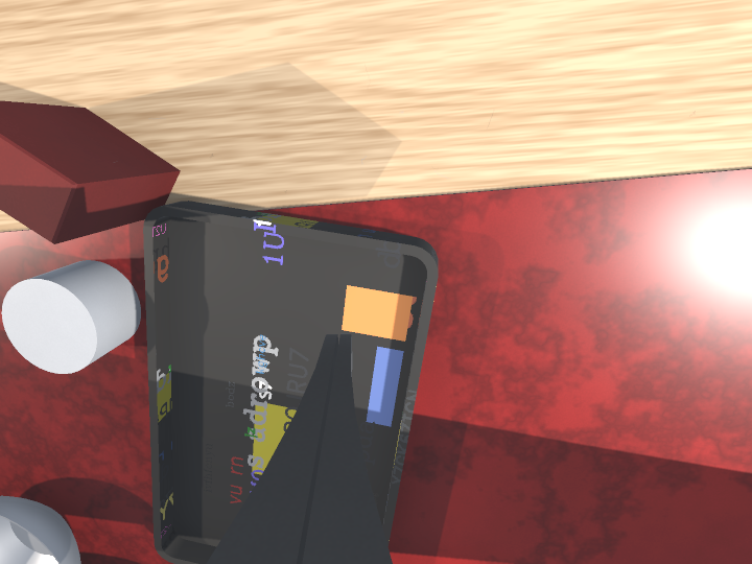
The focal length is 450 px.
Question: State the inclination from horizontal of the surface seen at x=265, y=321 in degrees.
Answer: 0 degrees

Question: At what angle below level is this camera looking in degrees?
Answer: 71 degrees

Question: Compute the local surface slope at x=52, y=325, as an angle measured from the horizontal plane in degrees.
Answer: 0 degrees

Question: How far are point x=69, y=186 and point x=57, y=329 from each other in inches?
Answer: 3.4 inches

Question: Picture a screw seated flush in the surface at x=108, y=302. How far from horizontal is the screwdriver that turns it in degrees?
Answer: 0 degrees

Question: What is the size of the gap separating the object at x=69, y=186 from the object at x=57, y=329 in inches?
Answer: 1.5 inches

